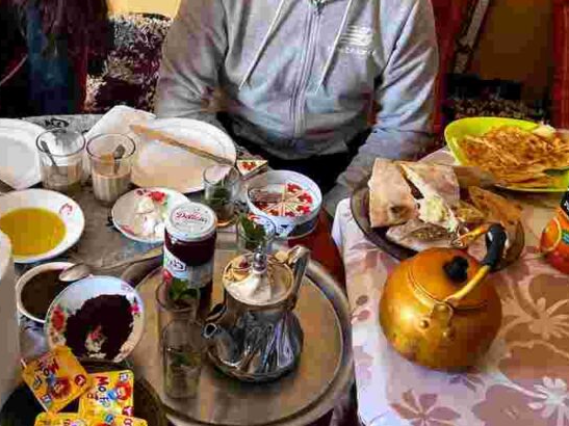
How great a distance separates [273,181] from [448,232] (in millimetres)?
331

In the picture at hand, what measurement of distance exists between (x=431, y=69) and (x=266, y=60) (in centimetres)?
39

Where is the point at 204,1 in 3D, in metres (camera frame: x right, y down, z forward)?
(-0.19, -0.50, 1.63)

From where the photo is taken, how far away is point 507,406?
891 millimetres

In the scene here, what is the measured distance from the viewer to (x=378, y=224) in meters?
1.08

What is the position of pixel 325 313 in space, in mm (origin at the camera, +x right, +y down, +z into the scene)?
(59, 152, 1101)

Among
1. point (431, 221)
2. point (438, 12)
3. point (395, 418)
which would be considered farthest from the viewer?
point (438, 12)

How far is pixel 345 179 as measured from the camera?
167cm

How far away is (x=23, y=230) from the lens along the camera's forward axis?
112 cm

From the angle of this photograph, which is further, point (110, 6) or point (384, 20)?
point (110, 6)

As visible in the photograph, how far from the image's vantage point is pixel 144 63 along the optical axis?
253 centimetres

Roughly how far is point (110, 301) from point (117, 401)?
179 mm

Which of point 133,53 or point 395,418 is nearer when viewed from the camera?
point 395,418

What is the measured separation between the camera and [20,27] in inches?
63.7

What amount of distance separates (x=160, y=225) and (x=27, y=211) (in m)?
0.23

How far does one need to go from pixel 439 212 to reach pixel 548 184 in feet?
0.89

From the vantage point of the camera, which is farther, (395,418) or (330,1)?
(330,1)

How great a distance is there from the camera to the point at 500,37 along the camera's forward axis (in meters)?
2.56

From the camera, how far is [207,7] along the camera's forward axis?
163cm

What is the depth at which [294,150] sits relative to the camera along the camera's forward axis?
1.80 m

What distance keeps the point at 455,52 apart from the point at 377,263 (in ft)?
5.50

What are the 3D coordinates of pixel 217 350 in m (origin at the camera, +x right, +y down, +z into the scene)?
(-0.09, 0.19, 0.98)

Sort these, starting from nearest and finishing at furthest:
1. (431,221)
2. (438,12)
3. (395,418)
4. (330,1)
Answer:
(395,418)
(431,221)
(330,1)
(438,12)
